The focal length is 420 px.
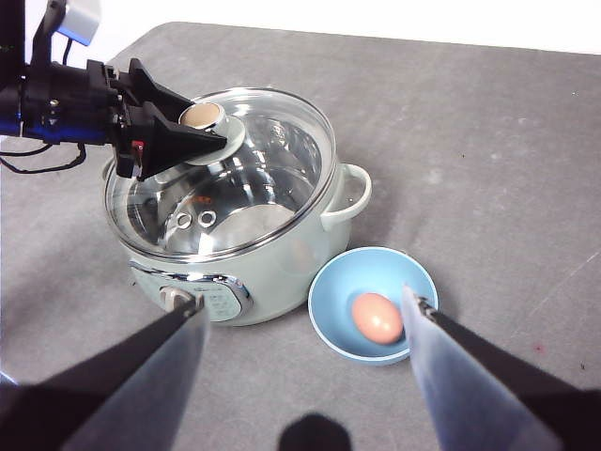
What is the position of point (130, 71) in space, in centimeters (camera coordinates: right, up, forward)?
(-16.1, 13.8, 38.6)

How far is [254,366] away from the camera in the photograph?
16.69 inches

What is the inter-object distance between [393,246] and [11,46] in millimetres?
394

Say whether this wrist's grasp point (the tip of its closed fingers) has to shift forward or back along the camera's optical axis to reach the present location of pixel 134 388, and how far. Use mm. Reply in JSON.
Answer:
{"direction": "back", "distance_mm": 50}

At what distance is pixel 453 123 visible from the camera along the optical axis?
0.603m

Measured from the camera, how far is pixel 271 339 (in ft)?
1.445

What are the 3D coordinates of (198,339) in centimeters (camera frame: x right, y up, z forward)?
(-3.0, -3.2, 11.8)

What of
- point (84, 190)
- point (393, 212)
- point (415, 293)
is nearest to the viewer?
point (415, 293)

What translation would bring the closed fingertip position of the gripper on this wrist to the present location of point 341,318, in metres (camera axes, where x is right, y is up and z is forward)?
(0.034, -0.070, 0.295)

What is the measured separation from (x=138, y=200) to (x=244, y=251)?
0.161m

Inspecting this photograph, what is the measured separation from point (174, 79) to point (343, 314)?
602 millimetres

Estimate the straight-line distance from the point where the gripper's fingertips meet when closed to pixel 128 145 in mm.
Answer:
271

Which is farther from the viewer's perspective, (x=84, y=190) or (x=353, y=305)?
(x=84, y=190)

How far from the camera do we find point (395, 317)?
402 millimetres

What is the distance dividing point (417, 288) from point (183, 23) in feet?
2.783

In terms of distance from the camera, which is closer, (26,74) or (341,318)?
(26,74)

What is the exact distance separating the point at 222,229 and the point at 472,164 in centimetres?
33.0

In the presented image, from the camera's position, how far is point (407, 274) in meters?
0.423

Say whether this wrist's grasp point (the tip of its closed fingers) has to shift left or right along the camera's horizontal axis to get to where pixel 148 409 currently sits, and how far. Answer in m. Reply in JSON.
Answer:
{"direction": "left", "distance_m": 0.034}

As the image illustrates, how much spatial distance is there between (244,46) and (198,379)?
66.5 centimetres

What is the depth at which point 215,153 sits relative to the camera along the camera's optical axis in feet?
1.276

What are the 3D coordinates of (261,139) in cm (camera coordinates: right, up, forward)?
(-5.5, 10.0, 49.7)

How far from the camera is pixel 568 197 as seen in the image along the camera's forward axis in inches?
19.25

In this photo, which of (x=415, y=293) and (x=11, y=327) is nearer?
(x=415, y=293)

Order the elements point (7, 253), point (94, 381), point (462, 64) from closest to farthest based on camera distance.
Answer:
1. point (94, 381)
2. point (7, 253)
3. point (462, 64)

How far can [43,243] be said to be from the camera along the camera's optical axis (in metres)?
0.583

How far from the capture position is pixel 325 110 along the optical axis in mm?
672
